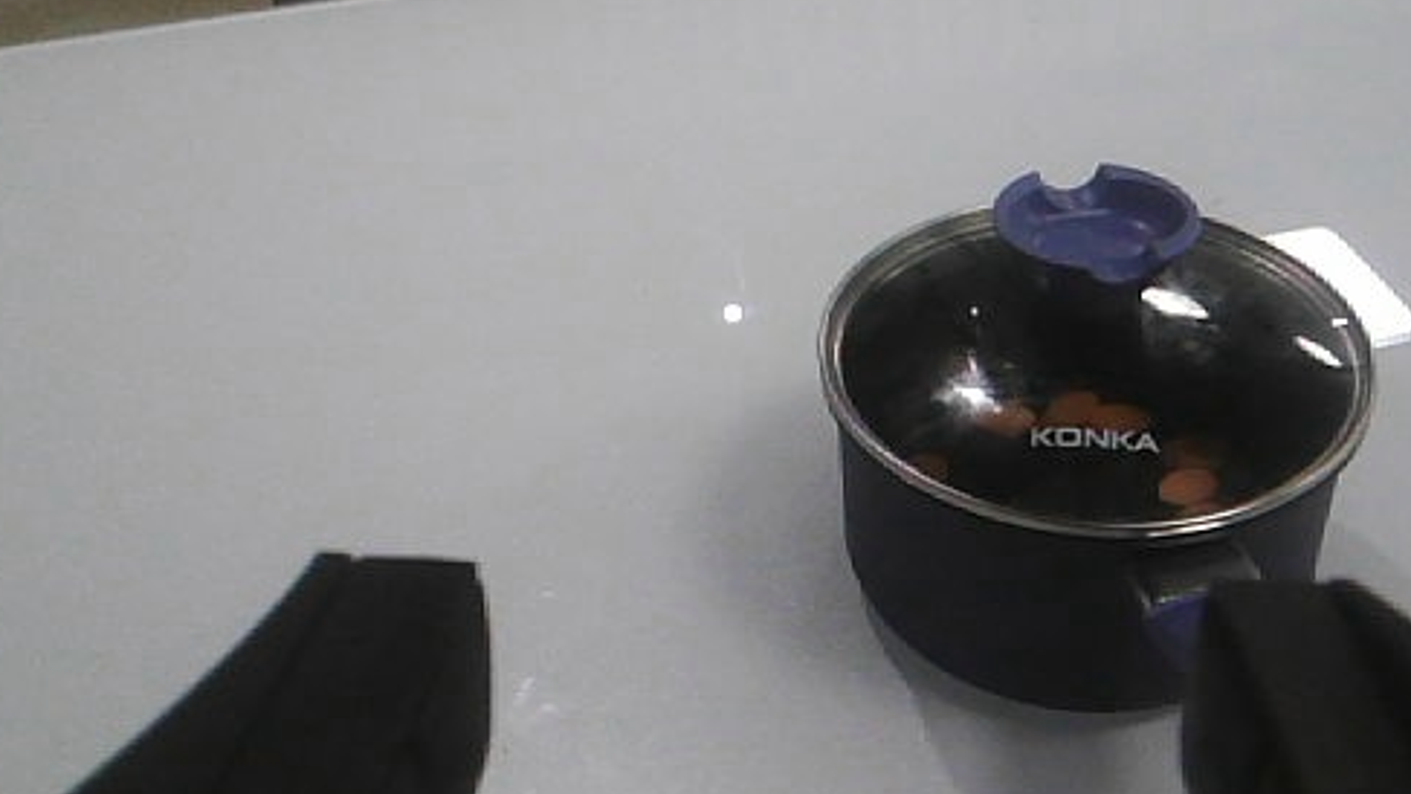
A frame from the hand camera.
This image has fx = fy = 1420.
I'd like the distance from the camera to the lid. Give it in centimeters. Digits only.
41.3

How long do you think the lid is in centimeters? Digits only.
16.7

